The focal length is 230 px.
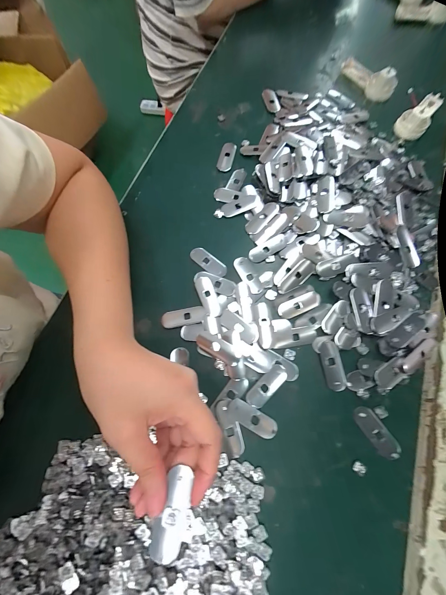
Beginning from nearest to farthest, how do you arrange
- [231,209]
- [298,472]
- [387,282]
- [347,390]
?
[298,472], [347,390], [387,282], [231,209]

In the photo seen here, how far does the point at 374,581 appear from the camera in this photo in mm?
192

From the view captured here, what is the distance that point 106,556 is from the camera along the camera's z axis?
19.2 cm

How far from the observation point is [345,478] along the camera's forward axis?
0.214 metres

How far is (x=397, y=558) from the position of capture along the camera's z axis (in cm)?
19.6

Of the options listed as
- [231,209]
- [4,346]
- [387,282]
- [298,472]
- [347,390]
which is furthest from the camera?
[231,209]

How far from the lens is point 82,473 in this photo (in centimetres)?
21.2

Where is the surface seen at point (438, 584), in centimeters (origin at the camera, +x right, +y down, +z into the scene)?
(17.4, 23.1, 18.7)

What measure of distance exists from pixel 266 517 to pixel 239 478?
3.8cm

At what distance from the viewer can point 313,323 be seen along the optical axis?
258mm

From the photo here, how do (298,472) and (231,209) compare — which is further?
(231,209)

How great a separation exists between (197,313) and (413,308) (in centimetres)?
24.0

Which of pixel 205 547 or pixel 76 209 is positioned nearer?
pixel 205 547

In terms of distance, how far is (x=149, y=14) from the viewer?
0.538 m

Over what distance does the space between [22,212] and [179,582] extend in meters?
0.331

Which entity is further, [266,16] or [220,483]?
[266,16]

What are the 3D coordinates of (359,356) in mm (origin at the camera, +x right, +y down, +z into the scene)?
(144, 63, 245)

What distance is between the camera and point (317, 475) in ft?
0.705

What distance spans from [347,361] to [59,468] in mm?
298

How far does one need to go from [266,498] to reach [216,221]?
299mm

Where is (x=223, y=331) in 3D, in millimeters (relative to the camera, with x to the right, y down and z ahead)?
(0, 37, 253)

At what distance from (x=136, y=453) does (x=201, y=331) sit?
0.126 metres

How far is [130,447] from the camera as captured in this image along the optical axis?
14.9cm
